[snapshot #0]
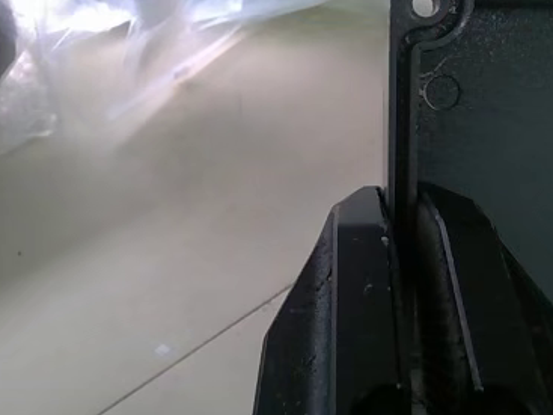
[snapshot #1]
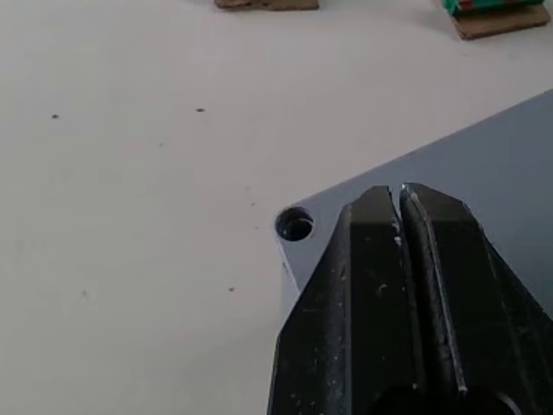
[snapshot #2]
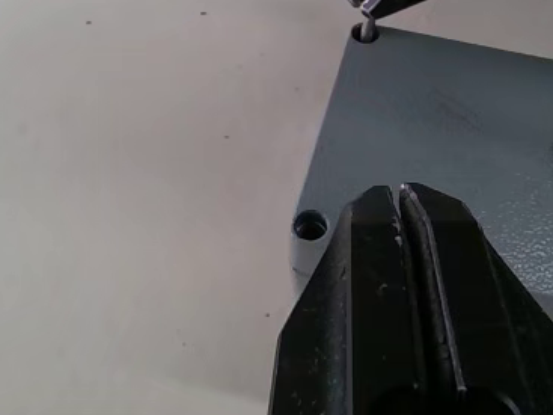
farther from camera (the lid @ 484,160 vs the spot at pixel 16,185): spot at pixel 16,185
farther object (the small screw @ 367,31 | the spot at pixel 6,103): spot at pixel 6,103
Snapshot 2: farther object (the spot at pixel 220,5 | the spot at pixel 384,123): spot at pixel 220,5
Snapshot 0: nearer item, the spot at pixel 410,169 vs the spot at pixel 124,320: spot at pixel 410,169
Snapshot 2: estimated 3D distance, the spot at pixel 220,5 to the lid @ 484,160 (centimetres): 16
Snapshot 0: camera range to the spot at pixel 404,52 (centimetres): 8
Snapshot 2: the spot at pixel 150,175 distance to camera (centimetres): 21
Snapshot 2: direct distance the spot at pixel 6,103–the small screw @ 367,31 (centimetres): 15
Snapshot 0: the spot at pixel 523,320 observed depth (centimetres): 6
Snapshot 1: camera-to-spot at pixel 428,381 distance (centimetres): 6
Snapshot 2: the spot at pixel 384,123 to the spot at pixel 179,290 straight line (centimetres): 9
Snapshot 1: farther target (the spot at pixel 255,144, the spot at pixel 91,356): spot at pixel 255,144
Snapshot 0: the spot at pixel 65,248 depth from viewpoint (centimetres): 27
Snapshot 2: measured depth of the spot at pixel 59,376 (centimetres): 18
